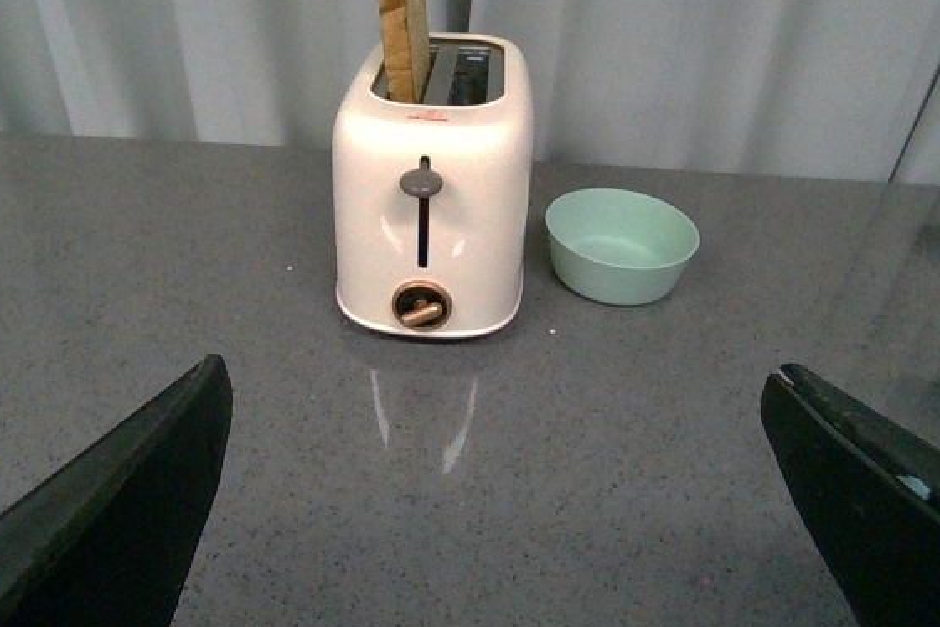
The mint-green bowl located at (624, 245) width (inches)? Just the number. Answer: 4.6
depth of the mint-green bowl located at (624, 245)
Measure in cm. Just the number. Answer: 58.2
